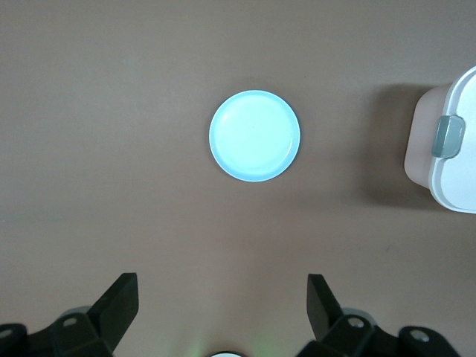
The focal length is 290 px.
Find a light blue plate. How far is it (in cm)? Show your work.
Location: (255, 134)
Edges: (245, 92), (263, 180)
Apparent size = sqrt((263 - 245)^2 + (180 - 92)^2) = 90 px
Actual size ≈ 18.4 cm
Depth = focal length * actual size / apparent size = 290 * 18.4 / 90 = 59.3 cm
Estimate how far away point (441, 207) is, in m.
0.628
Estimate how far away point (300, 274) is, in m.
0.669
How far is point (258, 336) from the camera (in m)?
0.705
